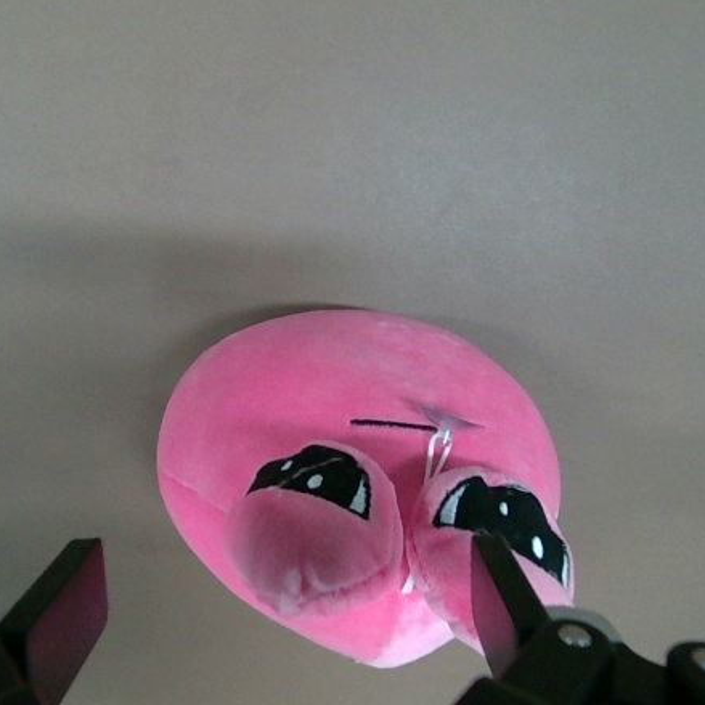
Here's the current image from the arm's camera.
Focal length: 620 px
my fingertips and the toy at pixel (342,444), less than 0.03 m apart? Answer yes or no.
no
